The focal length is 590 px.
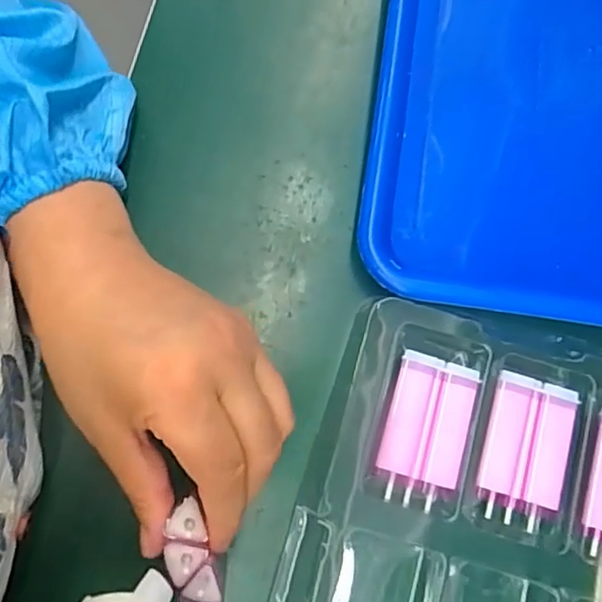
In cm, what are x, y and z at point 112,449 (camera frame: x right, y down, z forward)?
(-7.6, 5.9, 24.0)

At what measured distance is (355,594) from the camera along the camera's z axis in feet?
0.977

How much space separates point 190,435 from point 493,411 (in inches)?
6.19

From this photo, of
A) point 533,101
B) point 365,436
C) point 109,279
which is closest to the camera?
point 109,279

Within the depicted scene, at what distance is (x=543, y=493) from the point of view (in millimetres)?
295

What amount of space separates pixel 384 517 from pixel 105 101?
0.798ft

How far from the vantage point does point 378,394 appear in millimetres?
289

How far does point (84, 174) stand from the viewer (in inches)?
10.41

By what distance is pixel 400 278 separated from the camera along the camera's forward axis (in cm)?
29.4

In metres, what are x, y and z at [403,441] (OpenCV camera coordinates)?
(0.049, 0.066, 0.289)

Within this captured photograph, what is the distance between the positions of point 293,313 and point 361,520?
0.105 metres

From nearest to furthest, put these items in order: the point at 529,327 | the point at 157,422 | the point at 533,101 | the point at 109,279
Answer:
the point at 157,422 → the point at 109,279 → the point at 529,327 → the point at 533,101

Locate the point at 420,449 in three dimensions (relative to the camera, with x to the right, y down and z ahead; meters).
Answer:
(0.057, 0.070, 0.290)

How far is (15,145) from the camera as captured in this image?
0.247 meters

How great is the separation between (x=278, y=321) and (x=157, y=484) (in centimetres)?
10.4

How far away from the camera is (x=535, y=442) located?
29.7cm

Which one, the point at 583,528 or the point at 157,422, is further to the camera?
the point at 583,528

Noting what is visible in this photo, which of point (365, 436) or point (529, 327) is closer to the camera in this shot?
point (365, 436)

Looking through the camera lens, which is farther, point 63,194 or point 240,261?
point 240,261

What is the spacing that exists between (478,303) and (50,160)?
21.0cm

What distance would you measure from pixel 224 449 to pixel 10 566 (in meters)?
0.109

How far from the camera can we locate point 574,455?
0.298m

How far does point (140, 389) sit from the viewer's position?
0.212 m
